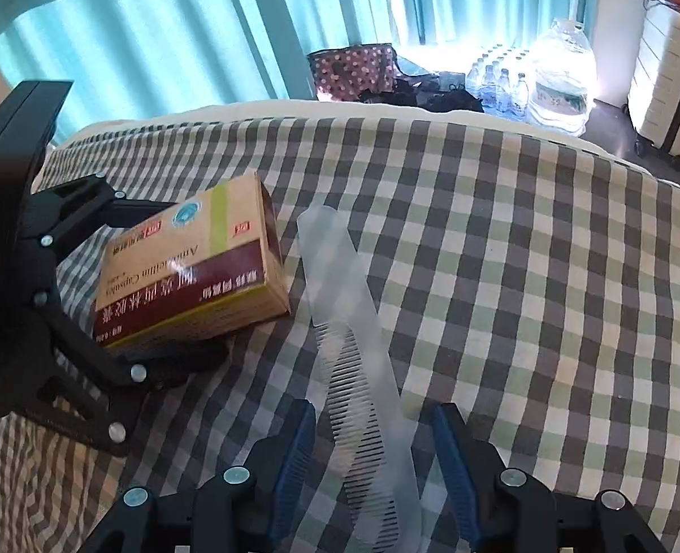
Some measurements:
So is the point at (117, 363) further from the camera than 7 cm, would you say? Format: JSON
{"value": true}
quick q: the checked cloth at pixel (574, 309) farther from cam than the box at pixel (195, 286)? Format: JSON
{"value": false}
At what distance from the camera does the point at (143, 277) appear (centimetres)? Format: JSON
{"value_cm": 14.8}
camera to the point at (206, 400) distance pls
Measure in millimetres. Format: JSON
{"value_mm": 144}
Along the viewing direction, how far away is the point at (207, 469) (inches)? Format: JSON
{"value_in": 5.0}
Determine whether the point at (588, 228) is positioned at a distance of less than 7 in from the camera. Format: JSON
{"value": true}
